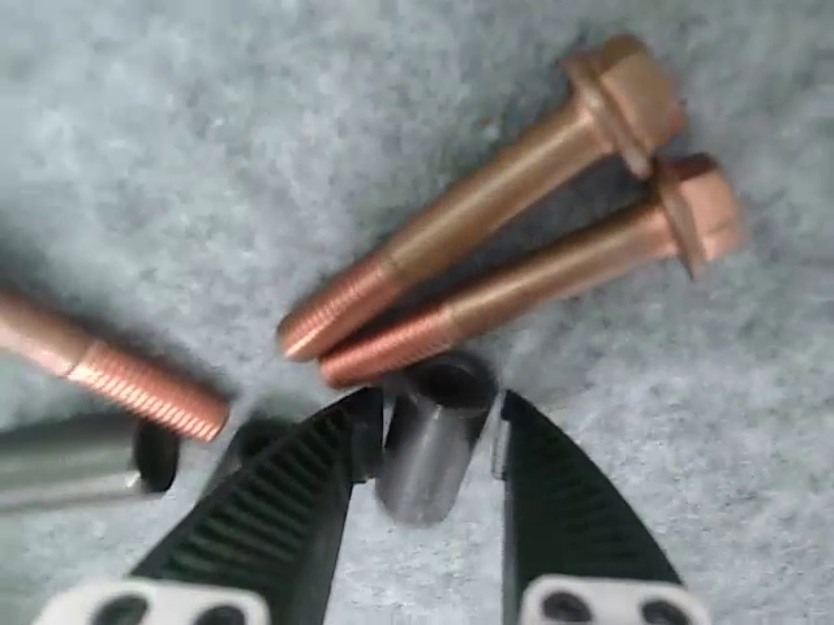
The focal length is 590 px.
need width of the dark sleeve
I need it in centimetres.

1.7 cm

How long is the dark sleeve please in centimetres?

3.7 cm

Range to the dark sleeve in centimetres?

11.0 cm

